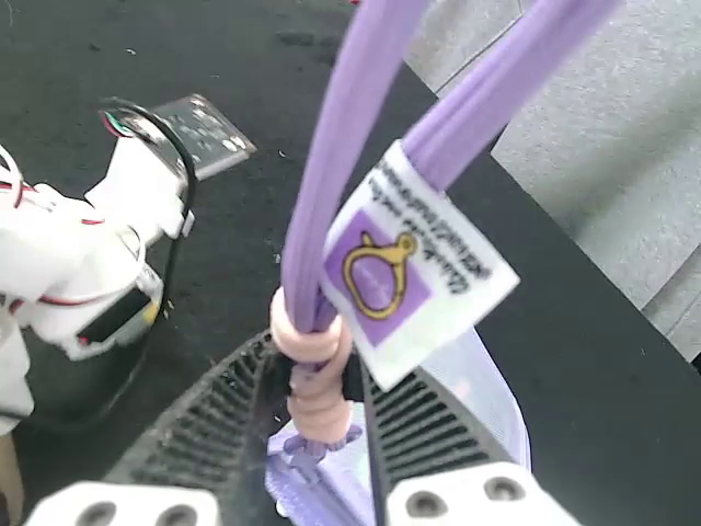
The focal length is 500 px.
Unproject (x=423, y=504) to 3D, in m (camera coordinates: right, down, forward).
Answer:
(0.012, 0.037, 0.075)

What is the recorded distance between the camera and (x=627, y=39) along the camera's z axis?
19.85 inches

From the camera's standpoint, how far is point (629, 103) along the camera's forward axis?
52.6 cm

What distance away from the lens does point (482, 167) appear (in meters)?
0.545

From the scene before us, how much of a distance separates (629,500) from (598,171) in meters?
0.373

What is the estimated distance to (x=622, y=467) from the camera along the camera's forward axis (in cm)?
35.8

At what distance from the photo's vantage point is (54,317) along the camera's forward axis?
0.204 meters

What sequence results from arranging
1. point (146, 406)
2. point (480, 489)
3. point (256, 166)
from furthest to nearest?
1. point (256, 166)
2. point (146, 406)
3. point (480, 489)

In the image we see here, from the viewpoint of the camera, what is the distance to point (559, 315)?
1.432 feet

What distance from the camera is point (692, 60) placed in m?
0.472

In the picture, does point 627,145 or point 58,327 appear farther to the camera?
point 627,145

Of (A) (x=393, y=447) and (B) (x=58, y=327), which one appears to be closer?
(A) (x=393, y=447)

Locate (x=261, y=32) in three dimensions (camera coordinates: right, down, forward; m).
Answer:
(-0.095, -0.259, 0.576)

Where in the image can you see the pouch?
[487,389]

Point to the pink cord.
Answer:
(313, 355)

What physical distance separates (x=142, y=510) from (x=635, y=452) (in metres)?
0.402

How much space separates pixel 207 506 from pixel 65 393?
0.238m

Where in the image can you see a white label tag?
(414, 269)

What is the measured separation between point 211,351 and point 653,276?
1.725 feet

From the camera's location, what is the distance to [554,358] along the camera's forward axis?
0.401 m
